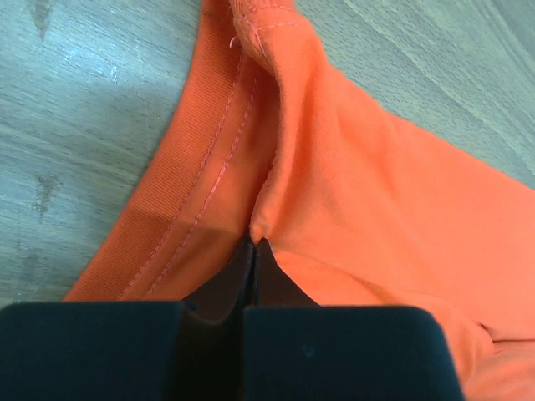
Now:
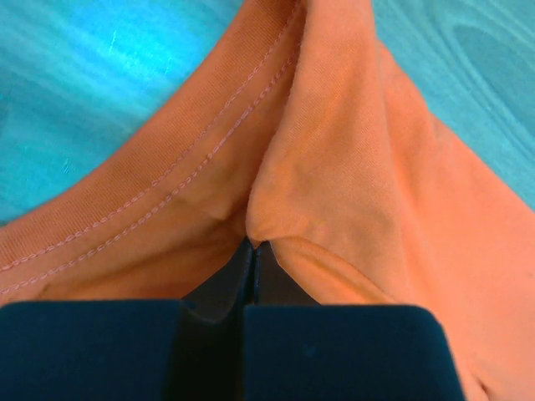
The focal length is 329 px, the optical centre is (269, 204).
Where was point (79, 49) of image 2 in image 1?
out of view
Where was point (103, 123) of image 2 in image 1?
[150, 25]
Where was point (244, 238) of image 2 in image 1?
moved
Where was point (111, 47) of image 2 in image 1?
out of view
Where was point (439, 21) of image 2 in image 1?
out of view
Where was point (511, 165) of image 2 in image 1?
[506, 73]
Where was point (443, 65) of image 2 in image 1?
out of view
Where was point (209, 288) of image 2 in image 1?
on the gripper
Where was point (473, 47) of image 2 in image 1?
out of view
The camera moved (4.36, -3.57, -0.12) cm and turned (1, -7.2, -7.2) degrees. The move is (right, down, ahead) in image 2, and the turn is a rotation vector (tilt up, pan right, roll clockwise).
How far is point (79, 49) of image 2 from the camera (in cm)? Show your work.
Same point in image 1: out of view, so can't triangulate
Depth by eye: about 11.6 cm
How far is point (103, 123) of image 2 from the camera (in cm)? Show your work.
Same point in image 1: (150, 25)
Lens distortion: small
With the camera's turn undone = (150, 25) rotated by (-1, 7.2, 7.2) degrees = (217, 28)
Disparity in x = 217 - 103 = 114 px
Pixels from centre = 217 - 269 = -52 px
Depth = (focal length * move right - pixels from centre * move ahead) / disparity = (329 * 4.36 - (-52) * (-0.12)) / 114 = (1434.44 - 6.24) / 114 = 1428.2 / 114 = 12.5 cm
